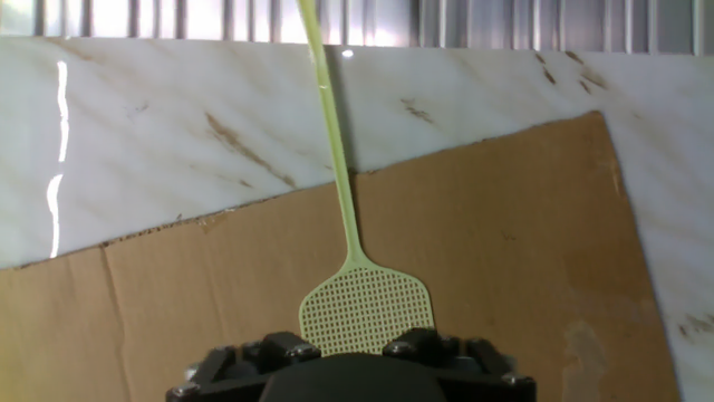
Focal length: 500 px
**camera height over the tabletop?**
The lens's height over the tabletop is 425 mm.

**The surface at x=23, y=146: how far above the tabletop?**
The surface at x=23, y=146 is 0 mm above the tabletop.

